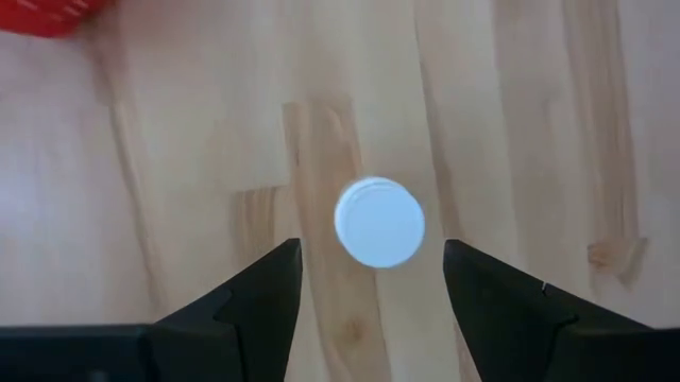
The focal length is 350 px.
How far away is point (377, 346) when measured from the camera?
22.2 centimetres

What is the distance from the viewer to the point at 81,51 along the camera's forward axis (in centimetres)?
20.5

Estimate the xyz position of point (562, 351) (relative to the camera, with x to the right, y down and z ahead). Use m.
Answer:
(0.037, 0.026, 0.057)

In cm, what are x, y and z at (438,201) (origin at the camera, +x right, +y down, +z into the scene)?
(5.9, 0.4, 21.5)

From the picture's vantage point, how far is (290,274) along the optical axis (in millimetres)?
87

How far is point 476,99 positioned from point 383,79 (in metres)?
0.059

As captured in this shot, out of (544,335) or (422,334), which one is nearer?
(544,335)

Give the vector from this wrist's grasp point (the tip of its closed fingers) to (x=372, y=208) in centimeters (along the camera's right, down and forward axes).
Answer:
(0.2, -1.3, 3.6)

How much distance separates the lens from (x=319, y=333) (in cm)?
22.0

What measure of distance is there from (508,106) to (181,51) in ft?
0.663

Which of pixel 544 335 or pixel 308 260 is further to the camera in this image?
pixel 308 260

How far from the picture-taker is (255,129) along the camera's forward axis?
0.210 meters

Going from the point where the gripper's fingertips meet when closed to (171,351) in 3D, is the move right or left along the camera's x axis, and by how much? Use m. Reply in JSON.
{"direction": "left", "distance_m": 0.030}

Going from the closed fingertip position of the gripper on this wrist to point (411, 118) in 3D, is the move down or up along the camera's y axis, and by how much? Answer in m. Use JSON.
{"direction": "up", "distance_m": 0.066}

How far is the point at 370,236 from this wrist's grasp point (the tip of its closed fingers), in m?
0.036

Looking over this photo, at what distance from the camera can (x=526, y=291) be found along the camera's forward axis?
7.0 centimetres

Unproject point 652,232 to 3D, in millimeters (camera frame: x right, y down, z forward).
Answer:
(199, 25, 218)

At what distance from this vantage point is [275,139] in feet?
0.691

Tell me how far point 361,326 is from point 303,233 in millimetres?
71

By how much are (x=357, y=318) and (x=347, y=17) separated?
0.613ft

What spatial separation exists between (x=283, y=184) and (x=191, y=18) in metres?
0.113

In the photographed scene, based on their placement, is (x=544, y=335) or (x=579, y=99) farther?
(x=579, y=99)

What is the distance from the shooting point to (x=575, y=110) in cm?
21.2

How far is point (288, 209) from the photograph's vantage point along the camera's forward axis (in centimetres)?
21.4

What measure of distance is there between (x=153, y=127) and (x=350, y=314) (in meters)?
0.169
